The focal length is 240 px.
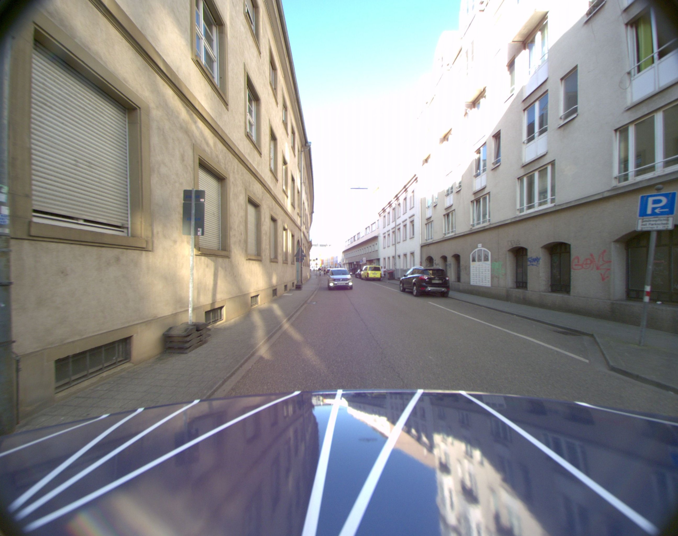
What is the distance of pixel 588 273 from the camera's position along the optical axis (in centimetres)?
710

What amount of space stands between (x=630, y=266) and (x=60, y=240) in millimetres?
11766

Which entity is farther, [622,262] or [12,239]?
[622,262]

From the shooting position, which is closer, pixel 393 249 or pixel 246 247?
pixel 246 247

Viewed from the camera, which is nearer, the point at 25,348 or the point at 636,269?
the point at 25,348

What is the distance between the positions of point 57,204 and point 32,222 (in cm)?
35

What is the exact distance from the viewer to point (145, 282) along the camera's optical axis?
3.88 m

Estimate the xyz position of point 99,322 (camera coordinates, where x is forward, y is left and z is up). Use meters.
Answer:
(3.15, 3.19, -0.68)

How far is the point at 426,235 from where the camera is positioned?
20002 mm

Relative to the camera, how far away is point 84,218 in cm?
315

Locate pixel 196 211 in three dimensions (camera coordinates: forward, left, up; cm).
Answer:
(458, 277, 113)

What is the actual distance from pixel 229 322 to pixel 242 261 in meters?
2.03

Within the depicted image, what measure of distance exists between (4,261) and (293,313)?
6799mm

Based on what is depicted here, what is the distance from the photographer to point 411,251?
23.4 metres

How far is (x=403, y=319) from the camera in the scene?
7.72 meters

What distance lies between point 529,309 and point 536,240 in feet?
8.63

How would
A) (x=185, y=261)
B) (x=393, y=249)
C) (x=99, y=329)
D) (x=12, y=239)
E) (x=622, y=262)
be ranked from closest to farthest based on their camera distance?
(x=12, y=239)
(x=99, y=329)
(x=185, y=261)
(x=622, y=262)
(x=393, y=249)

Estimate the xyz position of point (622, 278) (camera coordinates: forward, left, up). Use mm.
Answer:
(6450, -7656, -199)

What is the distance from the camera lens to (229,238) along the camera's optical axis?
268 inches

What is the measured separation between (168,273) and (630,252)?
36.7 feet

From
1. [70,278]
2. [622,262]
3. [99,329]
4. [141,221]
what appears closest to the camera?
[70,278]

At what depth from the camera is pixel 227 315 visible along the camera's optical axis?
262 inches

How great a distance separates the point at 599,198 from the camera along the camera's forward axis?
6701 millimetres
